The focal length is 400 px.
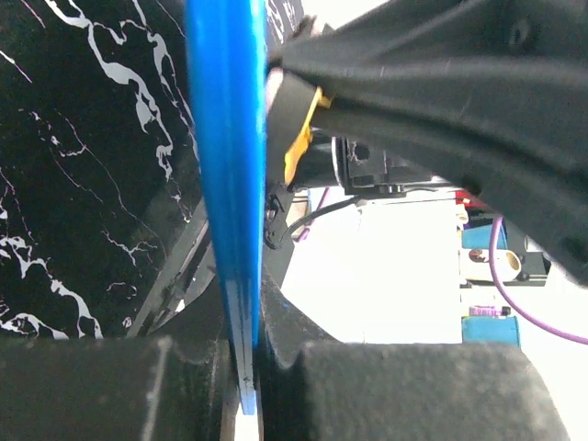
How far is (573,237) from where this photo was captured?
0.108 metres

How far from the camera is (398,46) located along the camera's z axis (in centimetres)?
13.0

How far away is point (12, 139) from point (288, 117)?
0.419 ft

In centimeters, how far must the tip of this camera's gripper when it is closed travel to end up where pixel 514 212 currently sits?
8.8

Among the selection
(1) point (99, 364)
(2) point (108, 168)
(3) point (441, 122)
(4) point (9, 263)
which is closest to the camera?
(1) point (99, 364)

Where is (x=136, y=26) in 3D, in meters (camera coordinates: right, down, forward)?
(-0.097, -0.120, 0.235)

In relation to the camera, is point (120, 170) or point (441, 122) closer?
point (441, 122)

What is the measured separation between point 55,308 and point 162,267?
0.080 m

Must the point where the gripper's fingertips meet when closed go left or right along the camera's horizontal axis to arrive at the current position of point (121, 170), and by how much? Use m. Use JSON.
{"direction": "left", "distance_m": 0.080}

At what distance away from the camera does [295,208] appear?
1.551 ft

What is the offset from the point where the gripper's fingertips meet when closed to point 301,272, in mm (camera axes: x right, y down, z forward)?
(27, 44, 340)

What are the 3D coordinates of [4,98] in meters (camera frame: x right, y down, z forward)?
(-0.124, -0.052, 0.156)

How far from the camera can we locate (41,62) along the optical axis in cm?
17.4

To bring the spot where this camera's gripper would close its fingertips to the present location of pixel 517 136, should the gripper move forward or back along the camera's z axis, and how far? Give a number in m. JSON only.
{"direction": "back", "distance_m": 0.040}

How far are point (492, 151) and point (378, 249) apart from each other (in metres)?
0.856

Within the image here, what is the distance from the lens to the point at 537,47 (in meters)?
0.116

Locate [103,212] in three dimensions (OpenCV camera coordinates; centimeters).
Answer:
(-10.3, -0.4, 20.4)

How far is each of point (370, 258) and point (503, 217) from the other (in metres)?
0.771

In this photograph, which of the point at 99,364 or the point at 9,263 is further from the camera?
the point at 9,263

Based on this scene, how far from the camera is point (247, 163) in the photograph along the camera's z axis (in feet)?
0.164

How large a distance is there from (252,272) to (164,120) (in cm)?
22.2

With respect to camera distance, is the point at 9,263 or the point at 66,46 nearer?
the point at 9,263

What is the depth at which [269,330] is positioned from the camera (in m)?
0.084

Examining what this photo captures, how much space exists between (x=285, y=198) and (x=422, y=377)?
0.398 metres

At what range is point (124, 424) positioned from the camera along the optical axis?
0.093 feet

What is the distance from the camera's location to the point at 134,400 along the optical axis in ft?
0.097

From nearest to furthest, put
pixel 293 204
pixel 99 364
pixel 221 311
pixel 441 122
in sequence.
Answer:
1. pixel 99 364
2. pixel 221 311
3. pixel 441 122
4. pixel 293 204
